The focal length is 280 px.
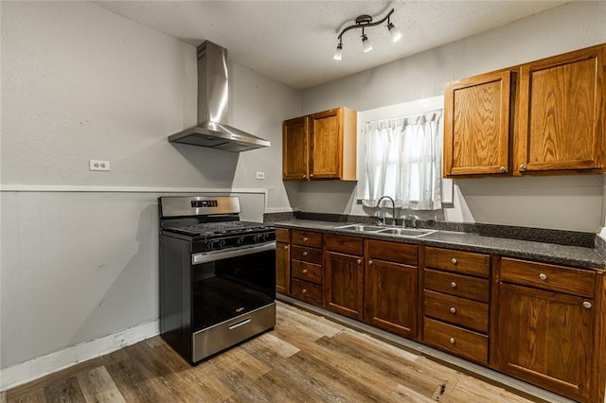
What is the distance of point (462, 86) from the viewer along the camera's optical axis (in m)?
2.29

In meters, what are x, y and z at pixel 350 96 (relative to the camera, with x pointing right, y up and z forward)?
(0.59, 1.30, 3.45)

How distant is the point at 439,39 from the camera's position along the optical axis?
8.50 feet

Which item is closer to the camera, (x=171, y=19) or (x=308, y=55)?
(x=171, y=19)

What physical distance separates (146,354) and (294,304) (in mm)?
1509

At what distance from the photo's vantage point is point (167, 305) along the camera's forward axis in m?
2.40

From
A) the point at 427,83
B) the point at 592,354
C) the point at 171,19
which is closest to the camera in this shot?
the point at 592,354

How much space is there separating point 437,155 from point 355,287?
1504mm

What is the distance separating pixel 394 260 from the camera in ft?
7.73

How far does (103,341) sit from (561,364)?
316cm

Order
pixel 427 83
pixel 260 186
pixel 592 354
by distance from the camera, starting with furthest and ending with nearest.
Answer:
pixel 260 186 → pixel 427 83 → pixel 592 354

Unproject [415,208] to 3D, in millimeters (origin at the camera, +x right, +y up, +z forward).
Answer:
(1153, -73, 2881)

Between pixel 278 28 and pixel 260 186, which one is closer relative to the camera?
pixel 278 28

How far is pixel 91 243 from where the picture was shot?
2.17 meters

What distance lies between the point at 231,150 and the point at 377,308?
2195 millimetres

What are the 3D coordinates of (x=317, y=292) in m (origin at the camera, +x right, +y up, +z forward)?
(0.15, -0.95, 2.92)

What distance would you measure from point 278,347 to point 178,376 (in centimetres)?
76

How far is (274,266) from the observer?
2611 mm

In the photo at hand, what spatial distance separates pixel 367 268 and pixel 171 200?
1.88m

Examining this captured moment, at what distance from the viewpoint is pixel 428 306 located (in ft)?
7.17

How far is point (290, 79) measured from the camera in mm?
3633

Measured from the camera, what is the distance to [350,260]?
104 inches
